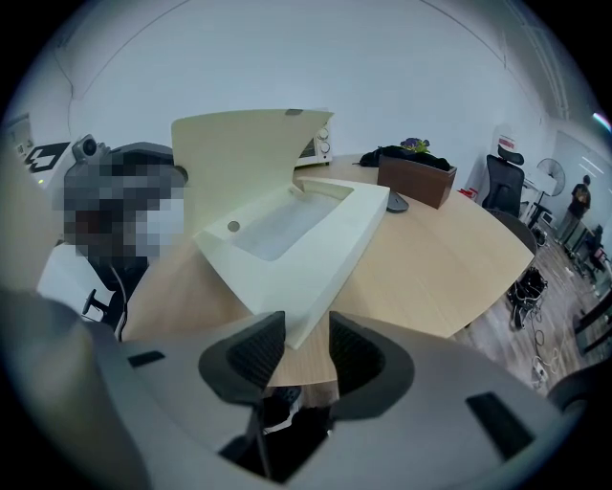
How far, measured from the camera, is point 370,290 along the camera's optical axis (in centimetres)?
17.4

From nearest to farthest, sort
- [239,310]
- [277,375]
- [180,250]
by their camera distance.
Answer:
[277,375] → [239,310] → [180,250]

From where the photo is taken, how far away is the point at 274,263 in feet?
0.484

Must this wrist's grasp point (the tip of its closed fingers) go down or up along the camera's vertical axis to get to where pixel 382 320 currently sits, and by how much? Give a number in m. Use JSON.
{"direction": "down", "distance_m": 0.036}

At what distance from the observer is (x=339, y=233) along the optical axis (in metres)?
0.175

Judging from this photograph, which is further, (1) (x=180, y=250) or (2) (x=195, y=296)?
(1) (x=180, y=250)

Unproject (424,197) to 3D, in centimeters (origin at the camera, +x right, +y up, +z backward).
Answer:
(30.7, 11.7, -30.2)

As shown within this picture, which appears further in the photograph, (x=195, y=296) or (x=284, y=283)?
(x=195, y=296)

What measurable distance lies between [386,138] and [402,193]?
0.791 m

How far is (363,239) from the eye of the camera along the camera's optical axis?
0.624 ft

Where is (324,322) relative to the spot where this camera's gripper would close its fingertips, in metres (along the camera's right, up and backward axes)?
(0.029, -0.038, -0.047)

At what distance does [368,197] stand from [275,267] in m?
0.201

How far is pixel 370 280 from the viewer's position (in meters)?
0.184

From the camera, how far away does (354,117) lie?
2.306ft

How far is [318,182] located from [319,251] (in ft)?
0.853

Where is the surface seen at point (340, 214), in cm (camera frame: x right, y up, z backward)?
(5.2, 4.1, -20.5)

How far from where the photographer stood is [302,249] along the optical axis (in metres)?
0.155

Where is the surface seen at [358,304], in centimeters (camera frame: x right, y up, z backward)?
(6.4, -7.6, -16.2)

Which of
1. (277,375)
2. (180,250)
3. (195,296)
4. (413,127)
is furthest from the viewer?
(413,127)

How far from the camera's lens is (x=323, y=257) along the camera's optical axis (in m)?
0.152

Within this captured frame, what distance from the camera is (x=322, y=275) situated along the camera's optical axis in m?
0.140

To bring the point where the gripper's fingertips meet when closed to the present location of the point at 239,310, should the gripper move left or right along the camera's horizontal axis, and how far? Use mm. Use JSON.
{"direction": "left", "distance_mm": 84}

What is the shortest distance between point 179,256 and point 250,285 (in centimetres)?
29.6

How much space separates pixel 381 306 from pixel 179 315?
299mm

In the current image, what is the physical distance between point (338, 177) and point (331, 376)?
0.562 meters

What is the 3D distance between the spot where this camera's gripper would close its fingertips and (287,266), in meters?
0.049

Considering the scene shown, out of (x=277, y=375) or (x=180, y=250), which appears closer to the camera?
(x=277, y=375)
